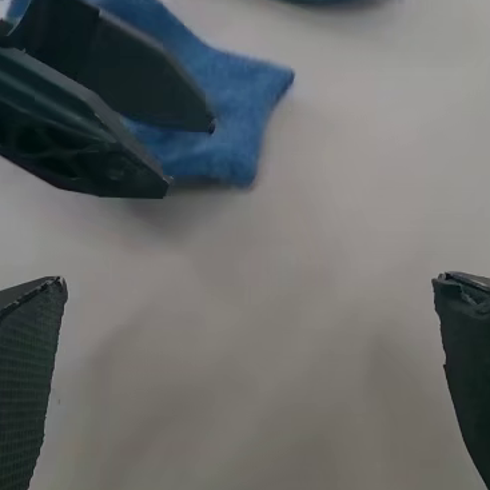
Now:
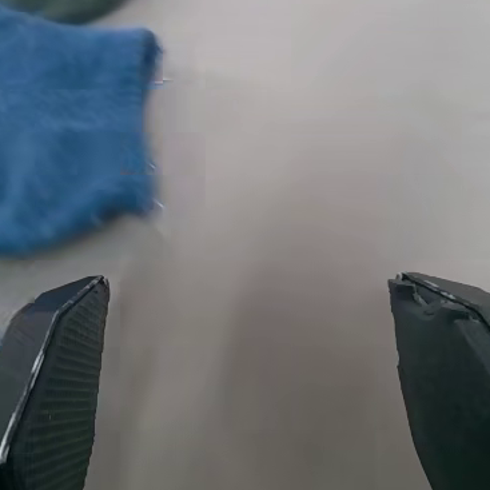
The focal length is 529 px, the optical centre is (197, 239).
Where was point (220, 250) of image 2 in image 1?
[371, 141]
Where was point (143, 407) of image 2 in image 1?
[313, 192]
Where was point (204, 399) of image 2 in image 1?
[349, 197]
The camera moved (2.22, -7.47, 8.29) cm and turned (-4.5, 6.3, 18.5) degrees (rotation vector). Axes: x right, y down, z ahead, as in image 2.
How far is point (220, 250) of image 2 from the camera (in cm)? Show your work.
Match in image 1: (371, 141)
Lens distortion: small
Corrected for the turn = (371, 141) rotated by (4.5, -6.3, -18.5) degrees = (266, 60)
Disparity in y = 60 - 250 = -190 px
Pixels from centre = 60 - 239 = -179 px
Depth = (focal length * move down - pixels from centre * move ahead) / disparity = (529 * (-7.47) - (-179) * 8.29) / (-190) = (-3951.63 - (-1483.91)) / (-190) = -2467.72 / (-190) = 13.0 cm
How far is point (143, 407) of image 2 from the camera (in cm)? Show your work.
Match in image 1: (313, 192)
Lens distortion: small
Corrected for the turn = (313, 192) rotated by (4.5, -6.3, -18.5) degrees = (228, 126)
Disparity in y = 126 - 407 = -281 px
Pixels from centre = 126 - 239 = -113 px
Depth = (focal length * move down - pixels from centre * move ahead) / disparity = (529 * (-7.47) - (-113) * 8.29) / (-281) = (-3951.63 - (-936.77)) / (-281) = -3014.86 / (-281) = 10.7 cm
